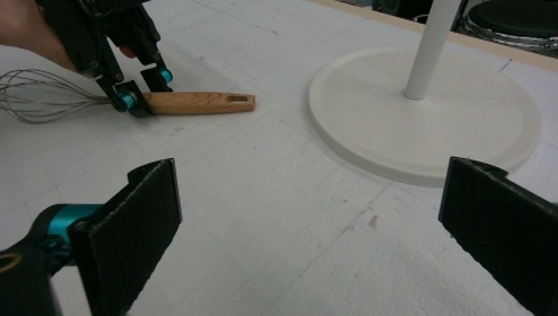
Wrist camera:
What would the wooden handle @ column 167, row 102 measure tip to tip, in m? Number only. 0.108
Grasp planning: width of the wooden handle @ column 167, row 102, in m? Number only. 0.022
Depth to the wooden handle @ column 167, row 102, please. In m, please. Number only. 0.290
